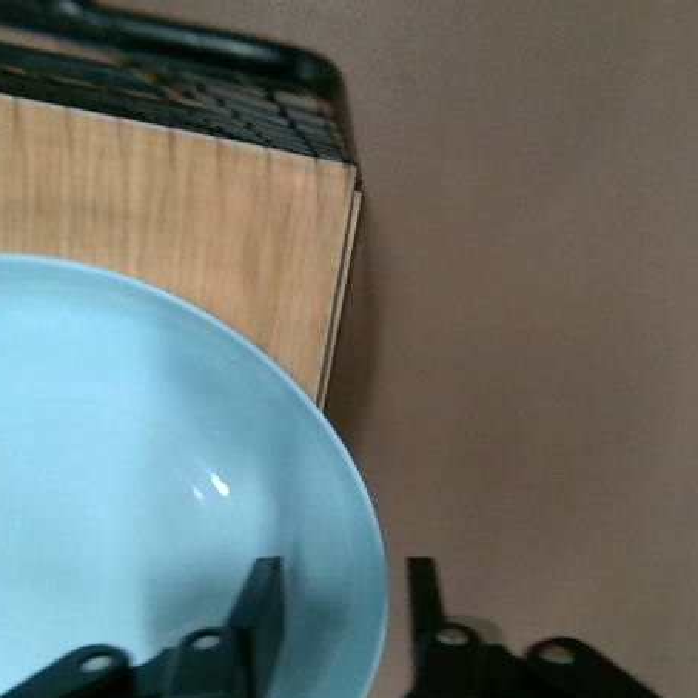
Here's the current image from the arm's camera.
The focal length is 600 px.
State the lateral offset of the plate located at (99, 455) with respect to the gripper tips. Use cm. left: 6.9
the depth at the plate? Use cm. Leave out the unit. 16.8
In the gripper frame, where vertically is the plate compared with the gripper's line of pointing? Use cm. up: 3.6
